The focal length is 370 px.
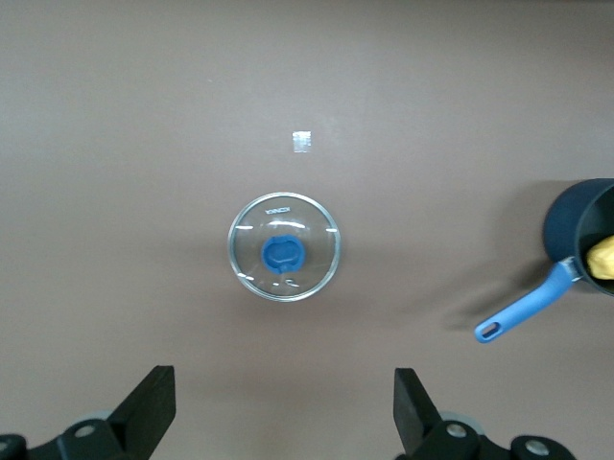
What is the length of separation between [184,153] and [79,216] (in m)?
0.191

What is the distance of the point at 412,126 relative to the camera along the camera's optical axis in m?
0.551

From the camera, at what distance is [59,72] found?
53.4 centimetres

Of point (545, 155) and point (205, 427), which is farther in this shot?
point (205, 427)

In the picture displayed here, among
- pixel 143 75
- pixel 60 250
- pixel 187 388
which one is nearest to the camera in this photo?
pixel 143 75

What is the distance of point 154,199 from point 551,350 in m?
0.680

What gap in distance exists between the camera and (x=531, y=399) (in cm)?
62.1

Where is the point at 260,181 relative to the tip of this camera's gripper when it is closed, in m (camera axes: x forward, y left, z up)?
(0.397, 0.064, 0.142)

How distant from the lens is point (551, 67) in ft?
1.771

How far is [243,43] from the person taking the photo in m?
0.530

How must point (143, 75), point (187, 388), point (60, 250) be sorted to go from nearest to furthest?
point (143, 75) < point (60, 250) < point (187, 388)

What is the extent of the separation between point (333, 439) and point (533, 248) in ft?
1.493

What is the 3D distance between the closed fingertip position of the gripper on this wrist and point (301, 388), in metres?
0.489

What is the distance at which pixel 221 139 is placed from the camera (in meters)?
0.551

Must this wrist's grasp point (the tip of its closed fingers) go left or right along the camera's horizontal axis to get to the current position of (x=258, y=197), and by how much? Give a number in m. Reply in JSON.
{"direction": "left", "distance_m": 0.068}

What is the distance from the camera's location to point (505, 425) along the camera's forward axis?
2.062 ft

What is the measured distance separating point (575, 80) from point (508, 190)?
0.182m

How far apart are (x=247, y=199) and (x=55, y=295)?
1.133 ft

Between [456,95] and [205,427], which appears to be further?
[205,427]

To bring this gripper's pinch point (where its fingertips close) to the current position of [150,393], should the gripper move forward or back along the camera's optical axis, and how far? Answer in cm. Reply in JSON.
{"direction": "back", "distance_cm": 3.8}

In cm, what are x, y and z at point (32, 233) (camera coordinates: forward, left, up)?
(57.0, 43.0, 0.1)

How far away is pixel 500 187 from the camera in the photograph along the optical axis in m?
0.566

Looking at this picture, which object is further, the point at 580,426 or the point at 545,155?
the point at 580,426

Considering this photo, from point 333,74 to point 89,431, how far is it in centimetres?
53.1

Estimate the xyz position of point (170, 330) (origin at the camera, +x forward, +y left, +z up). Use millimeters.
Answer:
(596, 225, -155)

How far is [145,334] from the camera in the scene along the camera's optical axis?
597mm

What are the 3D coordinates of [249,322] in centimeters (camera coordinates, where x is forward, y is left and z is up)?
(59.5, 9.6, -14.1)
